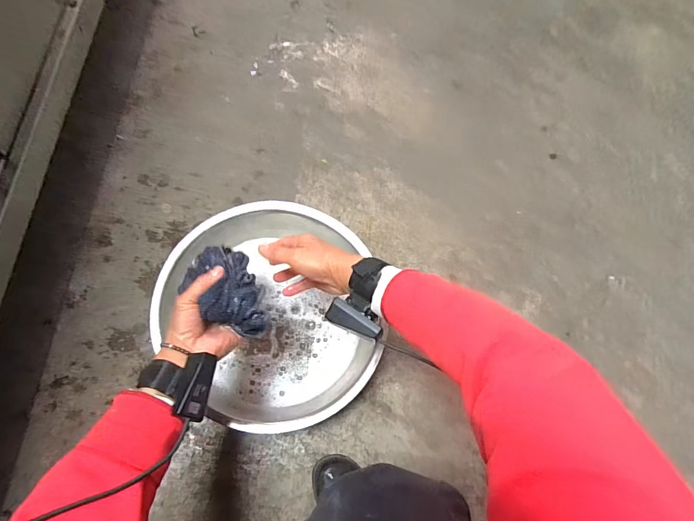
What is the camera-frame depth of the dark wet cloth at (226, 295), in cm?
50.4
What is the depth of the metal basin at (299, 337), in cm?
64.9
